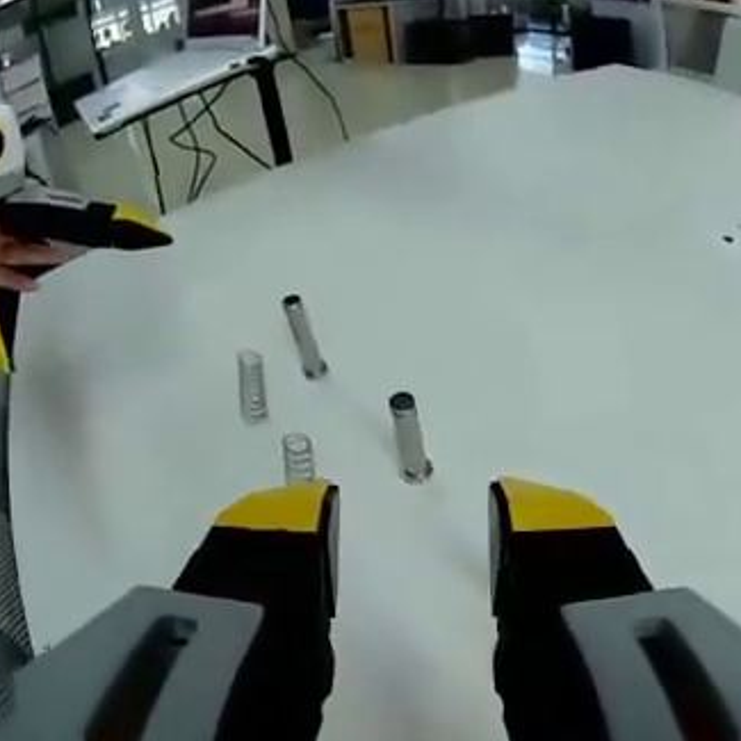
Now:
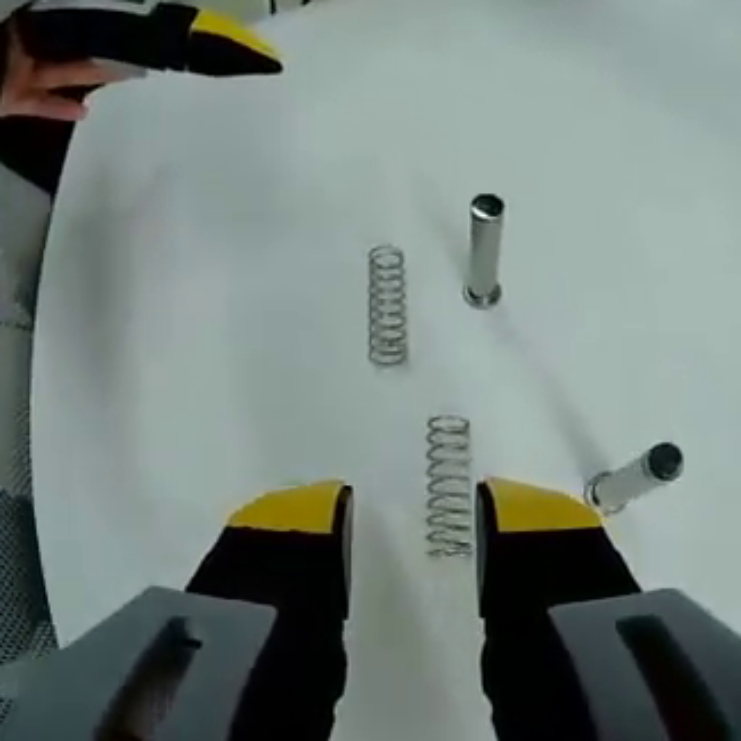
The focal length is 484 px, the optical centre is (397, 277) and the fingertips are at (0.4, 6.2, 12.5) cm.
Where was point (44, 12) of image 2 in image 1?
[14, 204]
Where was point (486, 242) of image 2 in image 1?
[301, 328]
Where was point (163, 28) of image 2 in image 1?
[93, 219]
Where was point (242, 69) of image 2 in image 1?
[149, 244]
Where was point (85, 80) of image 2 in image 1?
[39, 260]
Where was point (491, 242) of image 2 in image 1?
[304, 327]
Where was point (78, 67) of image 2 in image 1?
[36, 248]
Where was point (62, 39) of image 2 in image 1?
[26, 225]
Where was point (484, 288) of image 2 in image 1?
[314, 365]
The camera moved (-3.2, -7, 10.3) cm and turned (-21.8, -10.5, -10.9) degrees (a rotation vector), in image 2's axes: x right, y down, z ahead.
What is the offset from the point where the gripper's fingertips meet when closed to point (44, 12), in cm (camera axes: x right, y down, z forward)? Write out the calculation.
Same point in image 1: (14, 204)
Lens distortion: too large to triangulate
Depth ~ 14.9 cm
Right of the camera ~ -15.9 cm
Down from the camera ~ -11.9 cm
Offset = (right, down, depth) - fingertips = (-15.9, -11.9, 14.9) - (0.4, 6.2, 12.5) = (-16.3, -18.1, 2.4) cm
Between the fingers? no
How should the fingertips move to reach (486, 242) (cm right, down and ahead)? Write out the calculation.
Same point in image 1: (301, 328)
Lens distortion: small
Without the rotation = (301, 328) rotated by (21.8, 10.5, 10.9) degrees = (399, 130)
Parallax in y = 130 - 242 = -112 px
Pixels from centre = 130 - 277 = -147 px
Depth = (focal length * move down - pixels from centre * move ahead) / parallax = (484 * (-7) - (-147) * 10.3) / (-112) = (-3388 - (-1514.1)) / (-112) = -1873.9 / (-112) = 16.7 cm
Right of the camera = (x - centre x) * depth / focal length = (486 - 397) * 16.7 / 484 = 3.1 cm
Down from the camera = (y - centre y) * depth / focal length = (242 - 277) * 16.7 / 484 = -1.2 cm
Offset = (right, down, depth) - fingertips = (3.1, -1.2, 16.7) - (0.4, 6.2, 12.5) = (2.7, -7.4, 4.2) cm
Between the fingers? no
